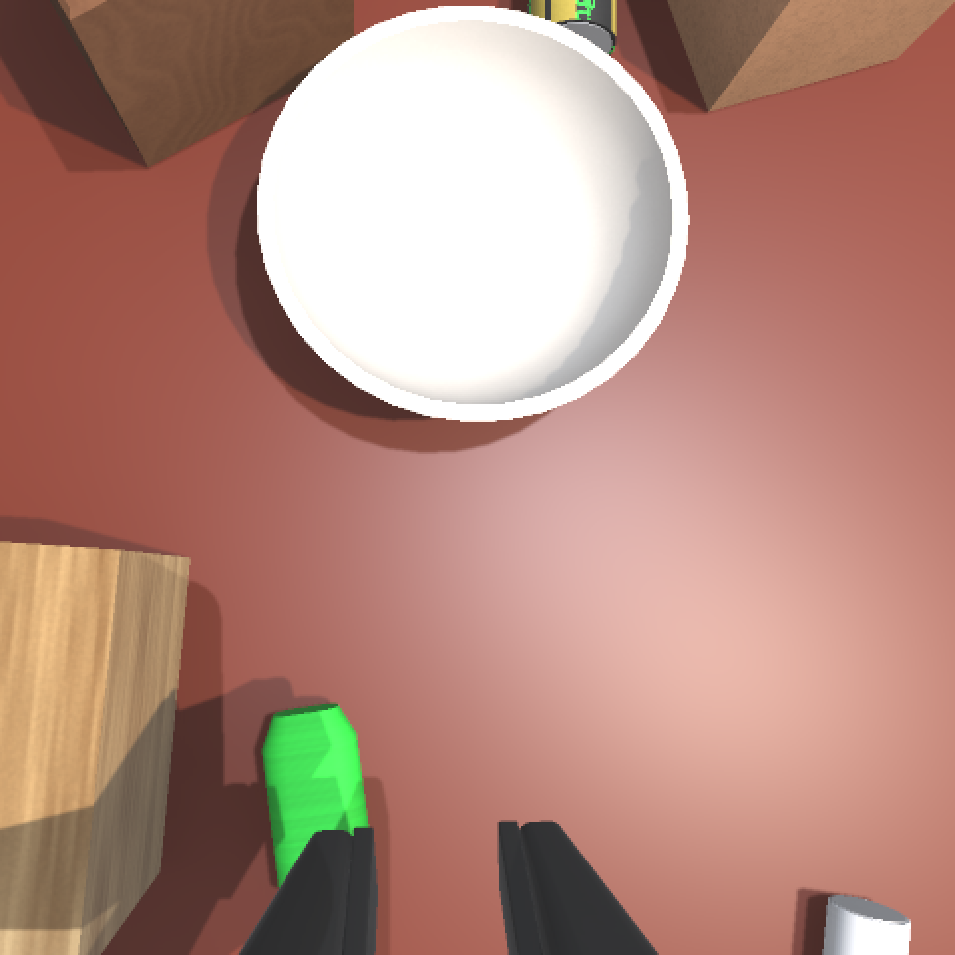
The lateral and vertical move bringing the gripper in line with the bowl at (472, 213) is 10 millimetres right and 77 millimetres up.
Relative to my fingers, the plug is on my left.
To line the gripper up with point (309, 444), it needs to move 24 millimetres left.
